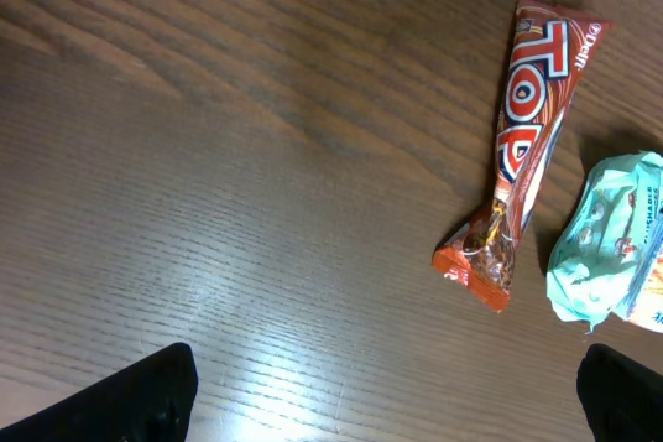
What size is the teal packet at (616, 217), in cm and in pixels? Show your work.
Real size ≈ 11.4 cm
Edges: (567, 319), (648, 152)
Size in the image = √((648 − 567)² + (319 − 152)²) = 186 px
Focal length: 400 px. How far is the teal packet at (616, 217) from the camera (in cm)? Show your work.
Depth = focal length × real size / size in the image = 400 × 11.4 / 186 = 24.5 cm
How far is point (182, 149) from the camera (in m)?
0.220
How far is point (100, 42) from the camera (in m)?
0.203
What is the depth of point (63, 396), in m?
0.235
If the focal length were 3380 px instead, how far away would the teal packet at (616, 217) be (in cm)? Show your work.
Depth = focal length × real size / size in the image = 3380 × 11.4 / 186 = 207.2 cm
